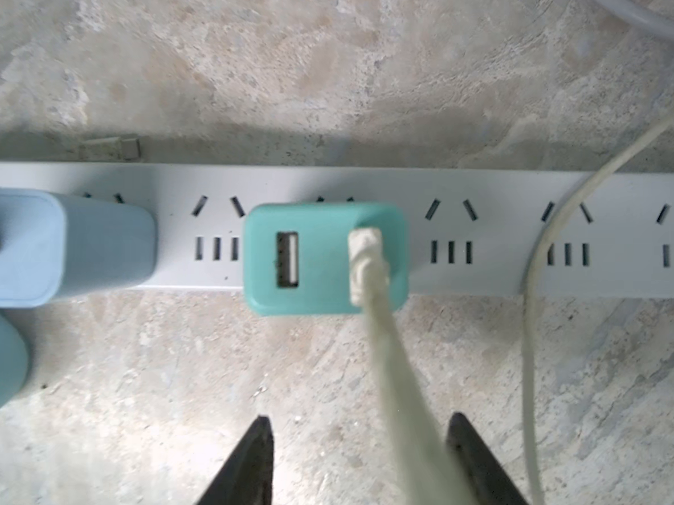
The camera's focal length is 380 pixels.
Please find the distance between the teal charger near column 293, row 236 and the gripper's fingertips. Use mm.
48 mm
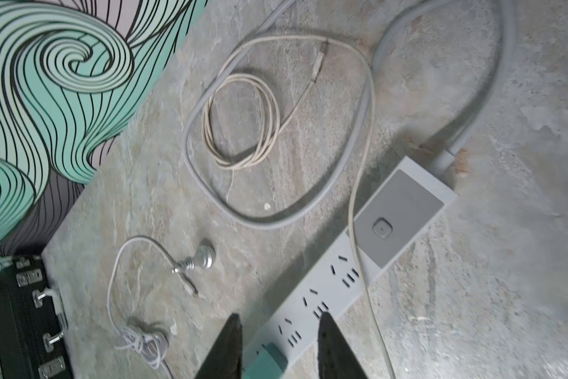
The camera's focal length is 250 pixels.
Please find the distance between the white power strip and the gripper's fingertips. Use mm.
146 mm
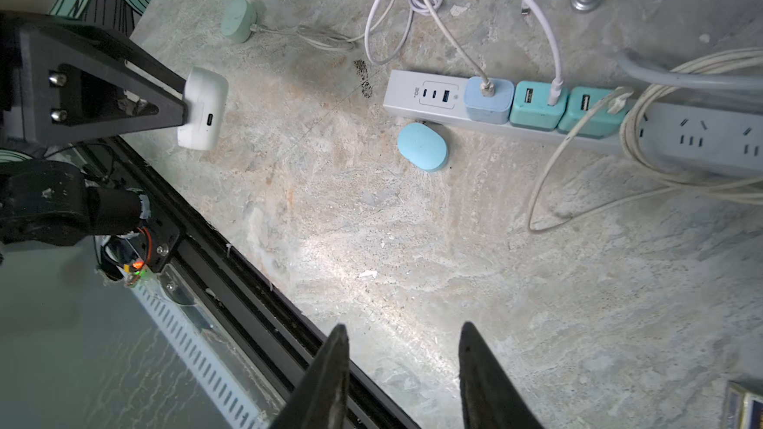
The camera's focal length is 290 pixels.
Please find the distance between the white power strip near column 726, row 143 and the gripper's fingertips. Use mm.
325 mm
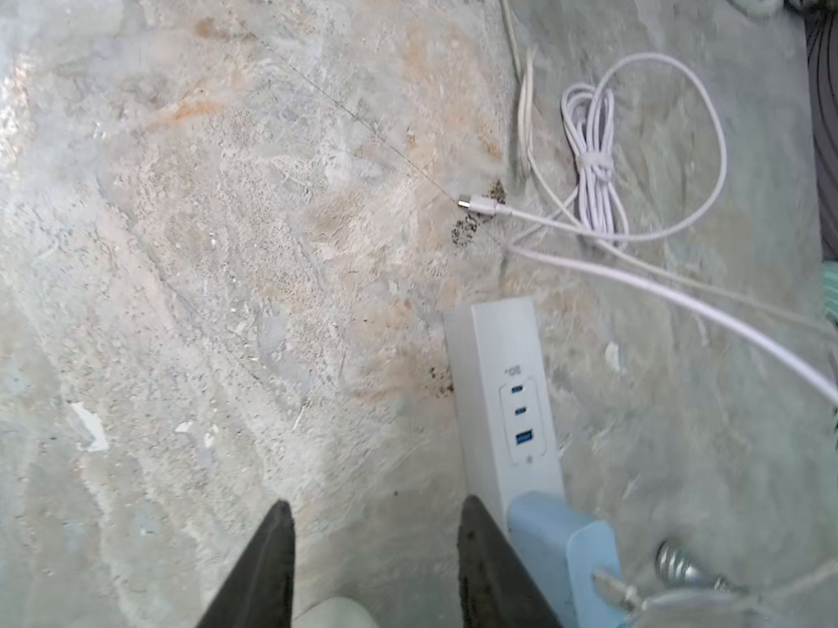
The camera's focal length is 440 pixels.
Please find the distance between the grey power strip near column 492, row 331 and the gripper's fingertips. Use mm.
156 mm
